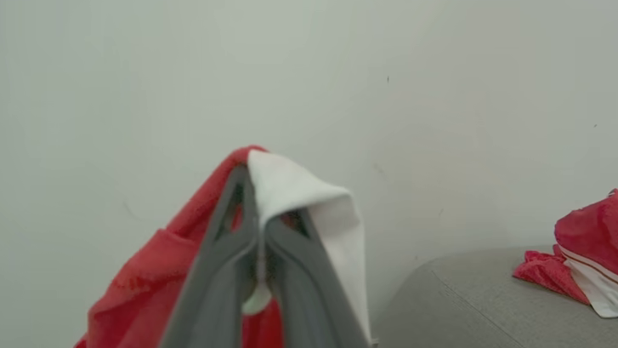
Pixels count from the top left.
Find the depth of point (558, 2). Tell me briefly.
81.0 centimeters, roughly.
What's the camera's distance to the seat at pixel (512, 345)? Tell me briefly.
Its depth is about 55.4 centimeters.
For point (392, 256) and point (615, 327), which is farther from the camera? Tell me briefly.
Point (392, 256), it's more distant.
Check which of point (66, 147) and point (360, 122) is farther from the camera. Tell me briefly.
Point (360, 122), it's more distant.
Camera distance of point (36, 190)? Tell me briefly.
Estimated at 52.2 centimeters.
depth from camera for point (222, 63)
Tell me briefly.
It's 57.8 centimeters away.
